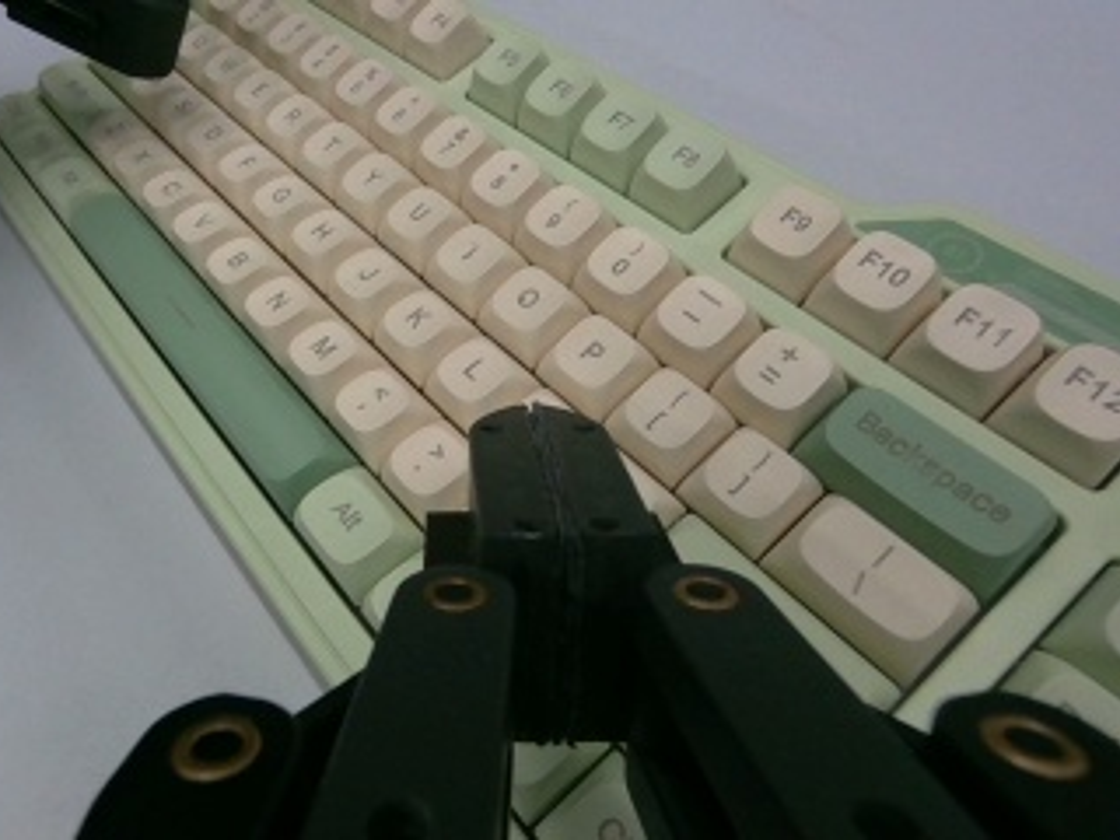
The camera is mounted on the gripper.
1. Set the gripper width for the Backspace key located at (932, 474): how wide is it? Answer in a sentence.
To fit around the Backspace key located at (932, 474), the fingers should spread 1.7 centimetres.
